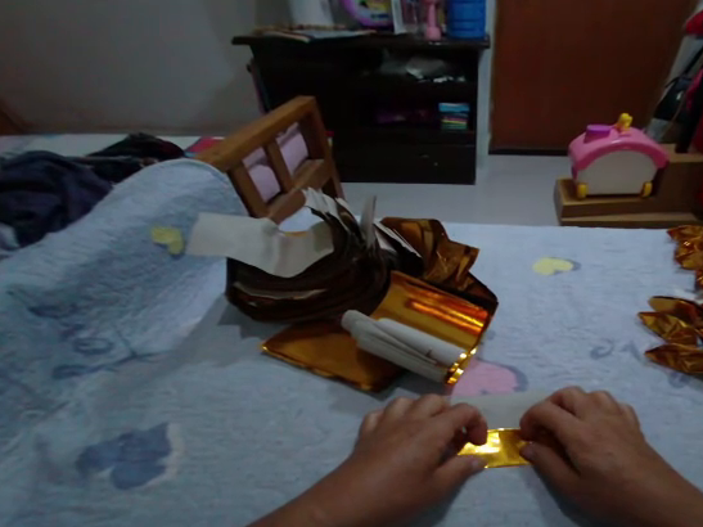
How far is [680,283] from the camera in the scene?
39.7cm

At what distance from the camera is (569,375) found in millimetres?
319

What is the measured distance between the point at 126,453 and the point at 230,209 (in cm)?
49.0

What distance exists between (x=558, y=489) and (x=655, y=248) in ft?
1.449

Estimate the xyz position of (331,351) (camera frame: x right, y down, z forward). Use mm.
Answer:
(-19, 117, 410)

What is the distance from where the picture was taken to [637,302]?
38.3 cm

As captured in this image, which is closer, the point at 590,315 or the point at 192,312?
the point at 590,315

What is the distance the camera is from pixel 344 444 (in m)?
0.310

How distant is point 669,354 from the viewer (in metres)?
0.307

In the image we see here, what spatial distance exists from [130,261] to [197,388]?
23.4 centimetres

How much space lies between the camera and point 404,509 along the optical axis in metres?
0.210

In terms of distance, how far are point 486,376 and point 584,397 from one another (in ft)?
0.316

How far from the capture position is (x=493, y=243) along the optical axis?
0.546 meters

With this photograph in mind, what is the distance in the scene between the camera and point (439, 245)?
46.8cm

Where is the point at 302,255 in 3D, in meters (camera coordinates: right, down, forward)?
(-0.047, -0.010, 0.468)

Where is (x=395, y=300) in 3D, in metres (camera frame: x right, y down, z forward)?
(0.045, 0.050, 0.411)

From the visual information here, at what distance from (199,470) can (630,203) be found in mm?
1206

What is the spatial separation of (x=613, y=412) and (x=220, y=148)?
75.6cm

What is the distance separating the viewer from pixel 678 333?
0.317m
